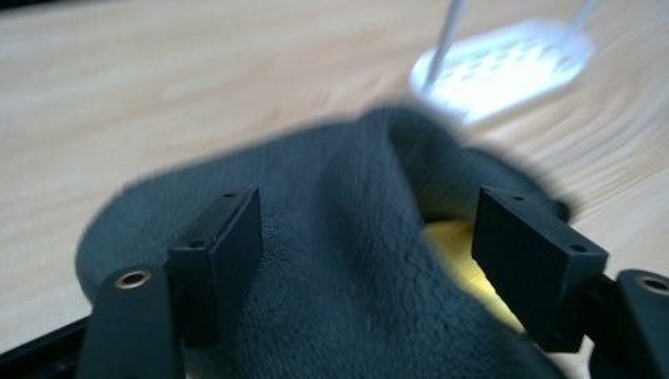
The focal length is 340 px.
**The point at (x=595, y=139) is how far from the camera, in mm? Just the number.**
244

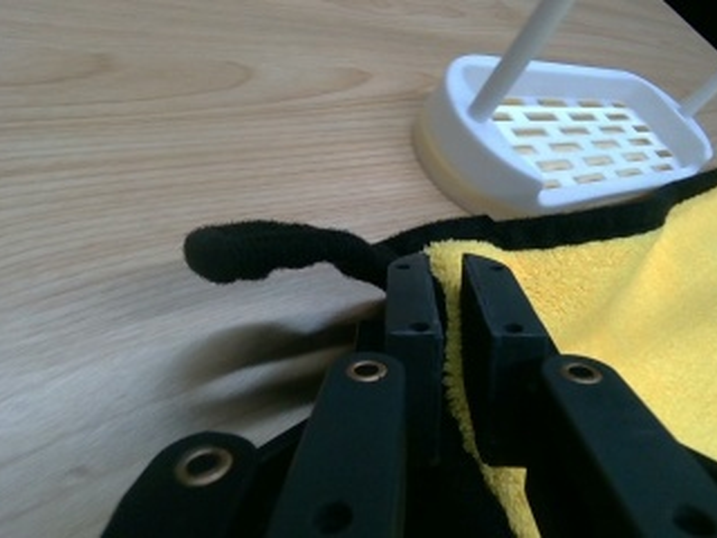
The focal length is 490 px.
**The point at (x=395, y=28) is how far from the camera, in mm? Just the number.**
230

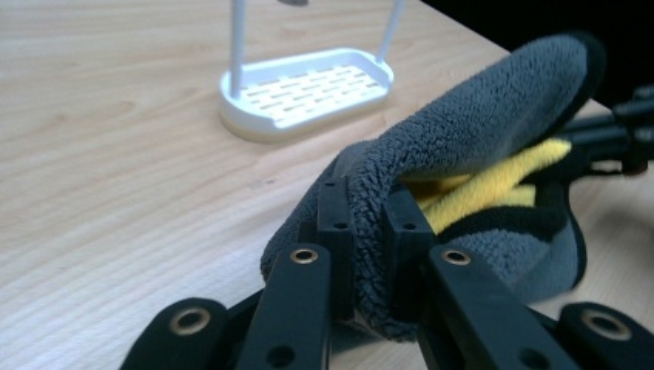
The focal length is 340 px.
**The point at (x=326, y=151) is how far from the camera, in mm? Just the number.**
259

